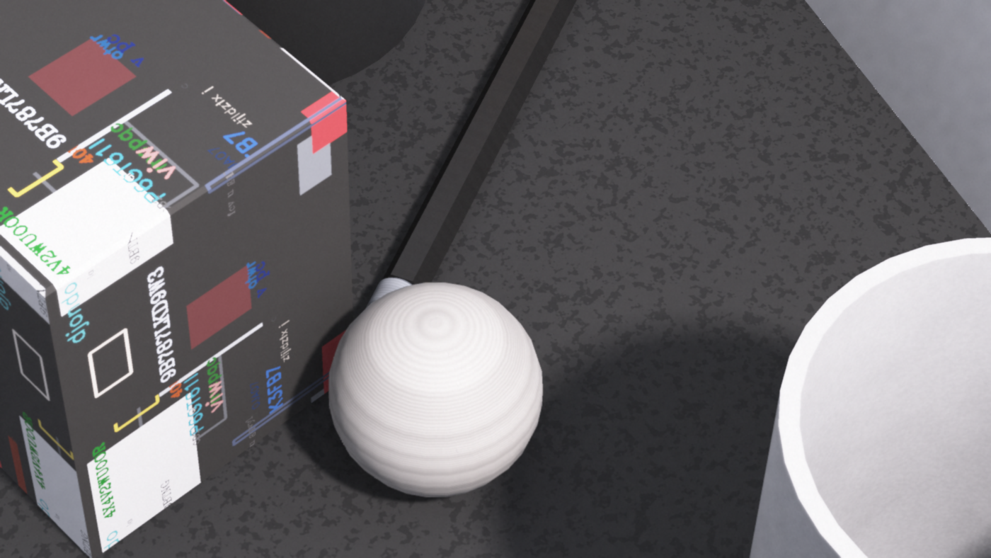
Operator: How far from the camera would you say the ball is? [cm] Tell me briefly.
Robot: In camera coordinates, the ball has a depth of 46.0 centimeters.
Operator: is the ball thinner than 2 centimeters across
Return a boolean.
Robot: false
